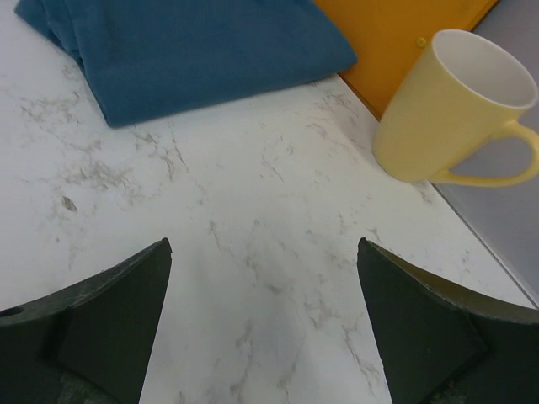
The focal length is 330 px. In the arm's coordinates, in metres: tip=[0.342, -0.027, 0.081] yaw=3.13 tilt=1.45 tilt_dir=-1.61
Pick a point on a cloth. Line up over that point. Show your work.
Cloth: at (154, 58)
Going straight down, the gripper lands at: (237, 295)
Offset right in the image: about -0.080 m
Offset up in the image: about 0.170 m
Image right, in the arm's axes = (cos(yaw), sin(yaw)) = (cos(3.13), sin(3.13)) = (-1.000, 0.012)
Image up, in the arm's axes = (-sin(yaw), cos(yaw)) = (-0.012, -1.000)
Move = offset right * image right + offset up * image up = -0.080 * (-1.000, 0.012) + 0.170 * (-0.012, -1.000) = (0.078, -0.171) m
Target = tip + move = (0.342, -0.027) + (0.078, -0.171) = (0.420, -0.198) m
Length of the move = sqrt(0.078^2 + (-0.171)^2) = 0.188 m
Already lined up (within 0.02 m)? 0.188 >= 0.02, so no
